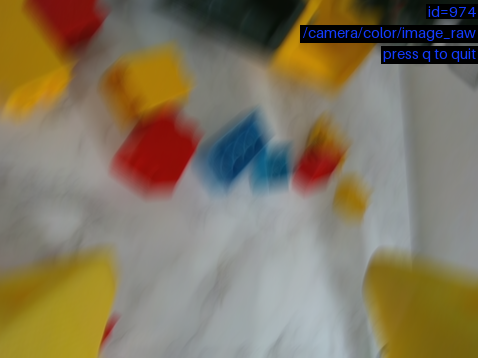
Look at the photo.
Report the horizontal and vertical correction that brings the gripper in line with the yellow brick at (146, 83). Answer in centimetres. 5.5 cm to the left, 3.7 cm up
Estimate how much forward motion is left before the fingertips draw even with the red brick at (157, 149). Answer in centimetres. around 8.6 cm
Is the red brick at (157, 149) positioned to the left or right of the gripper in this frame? left
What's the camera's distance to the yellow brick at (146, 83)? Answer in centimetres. around 16.7 cm
